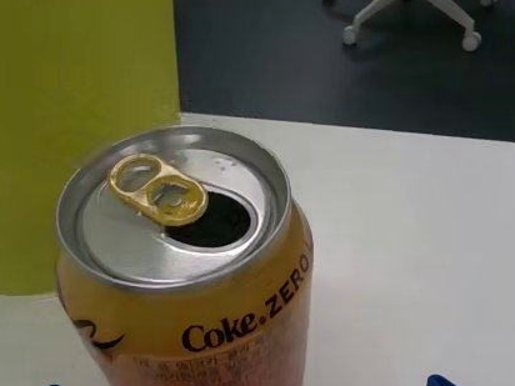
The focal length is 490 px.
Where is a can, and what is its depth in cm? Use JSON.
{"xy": [190, 310], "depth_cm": 10.2}
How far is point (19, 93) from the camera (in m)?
0.178
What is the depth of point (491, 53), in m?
1.825
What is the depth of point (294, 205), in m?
0.116
